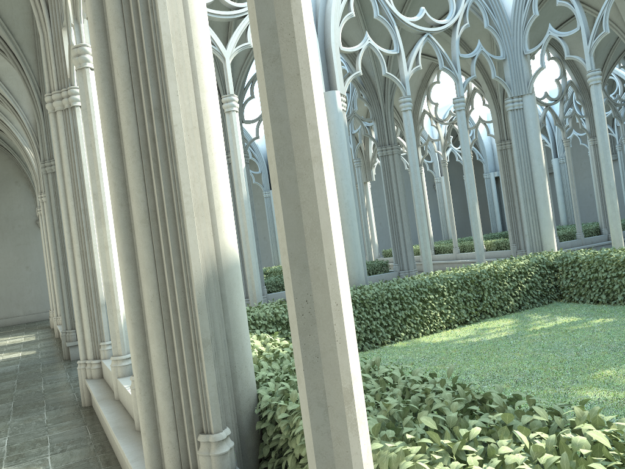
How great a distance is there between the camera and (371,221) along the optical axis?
2450 centimetres

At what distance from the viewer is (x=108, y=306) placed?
5630 millimetres

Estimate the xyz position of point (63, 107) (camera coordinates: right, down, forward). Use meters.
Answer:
(-3.21, -1.63, 6.97)

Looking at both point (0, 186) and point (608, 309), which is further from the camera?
point (0, 186)

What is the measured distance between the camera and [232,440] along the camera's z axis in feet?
9.45

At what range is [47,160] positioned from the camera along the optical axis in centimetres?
1106

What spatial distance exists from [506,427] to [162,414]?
5.70 feet

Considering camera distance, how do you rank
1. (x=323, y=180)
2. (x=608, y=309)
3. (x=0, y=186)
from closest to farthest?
1. (x=323, y=180)
2. (x=608, y=309)
3. (x=0, y=186)

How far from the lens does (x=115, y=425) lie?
15.4ft

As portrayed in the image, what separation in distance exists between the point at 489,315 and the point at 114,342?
5.90m

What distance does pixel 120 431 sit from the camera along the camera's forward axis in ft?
14.8

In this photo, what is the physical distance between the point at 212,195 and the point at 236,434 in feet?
4.38

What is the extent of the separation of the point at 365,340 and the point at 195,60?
555cm

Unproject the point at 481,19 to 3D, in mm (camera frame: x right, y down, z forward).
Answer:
(3519, -4474, 11287)

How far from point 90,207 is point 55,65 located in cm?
192

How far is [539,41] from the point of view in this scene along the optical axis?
55.4ft

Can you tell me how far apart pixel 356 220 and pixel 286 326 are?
90.7 inches

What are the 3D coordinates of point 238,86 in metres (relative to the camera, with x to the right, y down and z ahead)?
(-1.76, -3.55, 12.96)

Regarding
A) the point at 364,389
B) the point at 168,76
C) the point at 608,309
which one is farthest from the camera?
the point at 608,309

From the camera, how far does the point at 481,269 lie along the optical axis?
30.0ft

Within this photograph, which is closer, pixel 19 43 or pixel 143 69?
pixel 143 69

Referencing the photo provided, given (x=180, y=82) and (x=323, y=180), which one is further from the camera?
(x=180, y=82)

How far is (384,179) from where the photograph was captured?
1502 cm
